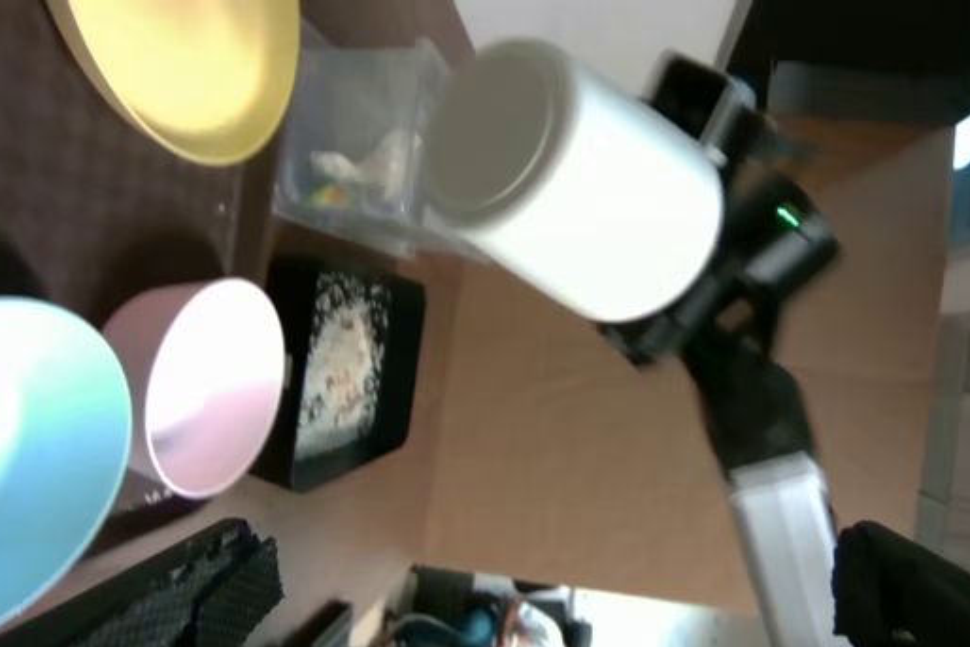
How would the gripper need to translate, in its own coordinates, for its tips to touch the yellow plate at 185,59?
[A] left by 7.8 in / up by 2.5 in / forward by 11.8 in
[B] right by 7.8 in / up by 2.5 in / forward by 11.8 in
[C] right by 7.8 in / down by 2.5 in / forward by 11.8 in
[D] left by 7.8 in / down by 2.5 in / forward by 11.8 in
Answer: A
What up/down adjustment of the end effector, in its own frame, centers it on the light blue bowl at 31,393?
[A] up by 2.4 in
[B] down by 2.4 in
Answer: B
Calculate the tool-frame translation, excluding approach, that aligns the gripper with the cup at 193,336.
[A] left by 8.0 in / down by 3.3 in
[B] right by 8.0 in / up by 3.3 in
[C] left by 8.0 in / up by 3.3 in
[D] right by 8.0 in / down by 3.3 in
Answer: A
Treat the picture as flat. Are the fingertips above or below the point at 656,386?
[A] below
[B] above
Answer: A
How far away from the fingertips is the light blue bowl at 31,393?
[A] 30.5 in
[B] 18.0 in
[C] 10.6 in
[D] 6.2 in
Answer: C
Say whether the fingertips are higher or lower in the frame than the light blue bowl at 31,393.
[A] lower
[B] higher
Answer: A
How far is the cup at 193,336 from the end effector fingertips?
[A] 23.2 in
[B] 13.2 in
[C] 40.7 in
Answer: B
